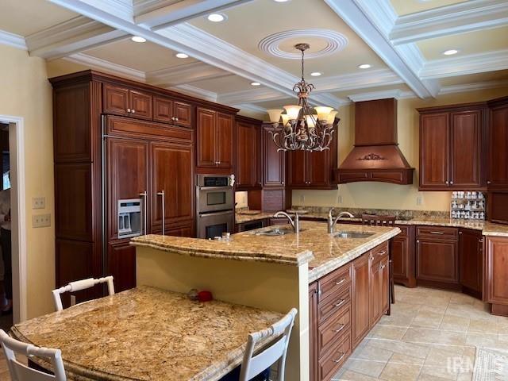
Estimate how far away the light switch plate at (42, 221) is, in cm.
385.3
